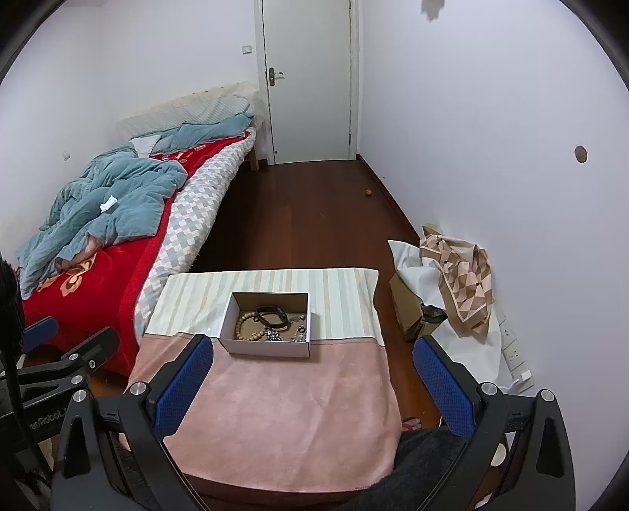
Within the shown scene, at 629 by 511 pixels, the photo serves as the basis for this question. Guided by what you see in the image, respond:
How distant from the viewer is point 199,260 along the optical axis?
135.4cm

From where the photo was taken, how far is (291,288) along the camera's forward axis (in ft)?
2.02

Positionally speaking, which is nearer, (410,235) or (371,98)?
(410,235)

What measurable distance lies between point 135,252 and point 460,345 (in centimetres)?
117.1

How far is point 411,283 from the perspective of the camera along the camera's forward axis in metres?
0.91

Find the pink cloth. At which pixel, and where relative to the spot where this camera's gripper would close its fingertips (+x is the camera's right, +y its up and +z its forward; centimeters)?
(283,408), offset (-5.7, -23.0, 27.3)

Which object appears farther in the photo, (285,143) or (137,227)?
(285,143)

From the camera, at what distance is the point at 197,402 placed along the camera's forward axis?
0.40m

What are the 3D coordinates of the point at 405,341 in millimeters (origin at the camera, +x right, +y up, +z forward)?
(393, -318, 952)

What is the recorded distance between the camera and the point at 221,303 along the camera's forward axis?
570mm

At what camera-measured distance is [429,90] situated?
0.86 meters

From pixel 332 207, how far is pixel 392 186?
0.47 metres

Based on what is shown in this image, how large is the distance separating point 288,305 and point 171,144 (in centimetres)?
195.8

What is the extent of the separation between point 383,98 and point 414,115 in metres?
0.53

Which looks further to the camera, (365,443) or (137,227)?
(137,227)

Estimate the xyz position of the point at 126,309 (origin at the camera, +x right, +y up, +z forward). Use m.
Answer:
(-0.497, -0.111, 0.500)

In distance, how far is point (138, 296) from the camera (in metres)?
0.54

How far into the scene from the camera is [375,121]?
1.70 metres
